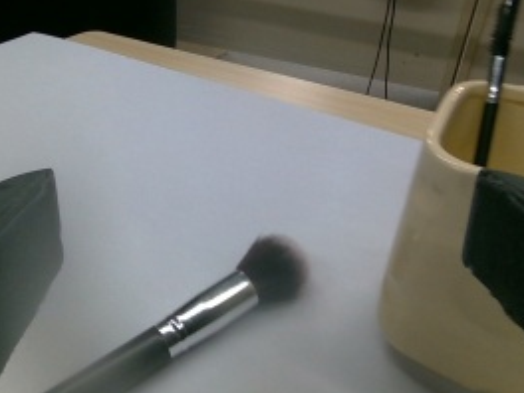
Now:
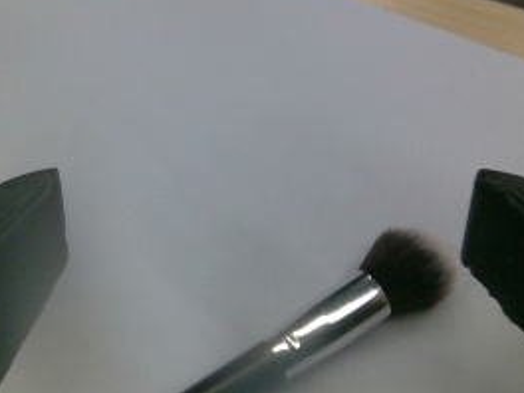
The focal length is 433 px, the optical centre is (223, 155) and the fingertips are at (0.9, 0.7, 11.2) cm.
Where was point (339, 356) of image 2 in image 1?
[218, 337]
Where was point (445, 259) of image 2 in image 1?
[303, 258]
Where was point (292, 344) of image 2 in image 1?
[176, 326]
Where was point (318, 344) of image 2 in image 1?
[197, 326]
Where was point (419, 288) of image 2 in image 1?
[283, 282]
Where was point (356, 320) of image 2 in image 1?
[228, 307]
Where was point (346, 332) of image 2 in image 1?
[220, 316]
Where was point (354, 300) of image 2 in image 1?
[227, 291]
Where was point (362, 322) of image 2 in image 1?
[233, 308]
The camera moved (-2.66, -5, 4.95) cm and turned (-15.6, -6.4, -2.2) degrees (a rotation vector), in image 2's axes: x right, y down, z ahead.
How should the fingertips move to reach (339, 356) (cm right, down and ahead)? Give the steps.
Match in image 1: (218, 337)
Lens distortion: small
Corrected for the turn = (218, 337) rotated by (15.6, 6.4, 2.2) degrees = (261, 211)
Parallax in y = 211 - 356 = -145 px
Pixels from centre = 211 - 155 = 56 px
Depth = (focal length × move down - pixels from centre × move ahead) / parallax = (433 × (-5) - 56 × 4.95) / (-145) = (-2165 - 277.2) / (-145) = -2442.2 / (-145) = 16.8 cm
Right of the camera = (x - centre x) × depth / focal length = (339 - 223) × 16.8 / 433 = 4.5 cm
Down from the camera = (y - centre y) × depth / focal length = (356 - 155) × 16.8 / 433 = 7.8 cm
From the fingertips = (right, down, depth) - fingertips = (4.5, 7.8, 16.8) - (0.9, 0.7, 11.2) = (3.6, 7.1, 5.6) cm
Is that point where the fingertips would close? no
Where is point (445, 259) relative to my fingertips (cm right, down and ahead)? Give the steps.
Match in image 1: (303, 258)
Lens distortion: small
Corrected for the turn = (303, 258) rotated by (15.6, 6.4, 2.2) degrees = (350, 143)
Parallax in y = 143 - 259 = -116 px
Pixels from centre = 143 - 155 = -12 px
Depth = (focal length × move down - pixels from centre × move ahead) / parallax = (433 × (-5) - (-12) × 4.95) / (-116) = (-2165 - (-59.4)) / (-116) = -2105.6 / (-116) = 18.2 cm
Right of the camera = (x - centre x) × depth / focal length = (445 - 223) × 18.2 / 433 = 9.3 cm
Down from the camera = (y - centre y) × depth / focal length = (259 - 155) × 18.2 / 433 = 4.4 cm
From the fingertips = (right, down, depth) - fingertips = (9.3, 4.4, 18.2) - (0.9, 0.7, 11.2) = (8.4, 3.7, 7.0) cm
Is that point where the fingertips would close? no
